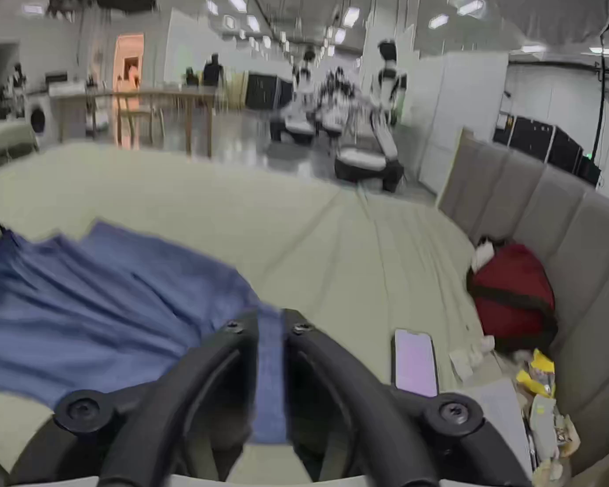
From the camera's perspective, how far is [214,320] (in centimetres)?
34.0

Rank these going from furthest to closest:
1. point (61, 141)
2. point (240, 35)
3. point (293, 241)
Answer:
point (240, 35) > point (61, 141) > point (293, 241)

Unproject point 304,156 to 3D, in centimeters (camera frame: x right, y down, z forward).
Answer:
(1.5, -115.2, 317.4)

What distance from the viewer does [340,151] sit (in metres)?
2.435

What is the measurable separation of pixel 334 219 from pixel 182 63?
307.19 inches

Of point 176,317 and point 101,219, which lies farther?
point 101,219

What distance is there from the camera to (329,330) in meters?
0.386

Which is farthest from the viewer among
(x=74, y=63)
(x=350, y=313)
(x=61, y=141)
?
(x=74, y=63)

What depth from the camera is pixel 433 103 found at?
2591mm

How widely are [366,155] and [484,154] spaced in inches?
66.90

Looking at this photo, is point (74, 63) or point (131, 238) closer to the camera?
point (131, 238)

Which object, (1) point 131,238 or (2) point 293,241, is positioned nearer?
(1) point 131,238

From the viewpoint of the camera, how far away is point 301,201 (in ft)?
2.572

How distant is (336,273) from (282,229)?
186 millimetres

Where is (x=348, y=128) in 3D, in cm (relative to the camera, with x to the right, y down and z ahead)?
(84.3, -206.3, 419.5)

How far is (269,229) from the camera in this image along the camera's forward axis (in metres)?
0.603

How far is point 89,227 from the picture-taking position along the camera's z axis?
1.400ft

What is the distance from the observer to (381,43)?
182.1cm

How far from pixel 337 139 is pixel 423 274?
4537 mm

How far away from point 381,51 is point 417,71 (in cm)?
149.2

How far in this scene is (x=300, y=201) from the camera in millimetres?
783

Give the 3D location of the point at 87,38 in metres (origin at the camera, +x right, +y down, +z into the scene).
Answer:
(-5.996, -5.592, 3.367)

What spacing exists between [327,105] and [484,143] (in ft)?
14.163
